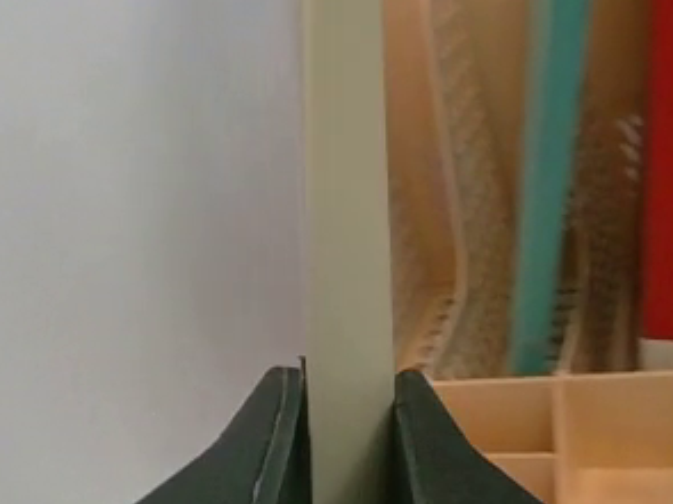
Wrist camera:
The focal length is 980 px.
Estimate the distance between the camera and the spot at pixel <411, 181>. 30.6 inches
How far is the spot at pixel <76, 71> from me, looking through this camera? 23.3 inches
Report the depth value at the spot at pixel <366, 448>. 4.7 inches
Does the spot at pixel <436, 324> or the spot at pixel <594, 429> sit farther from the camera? The spot at pixel <436, 324>
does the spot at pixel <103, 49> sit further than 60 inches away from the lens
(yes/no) No
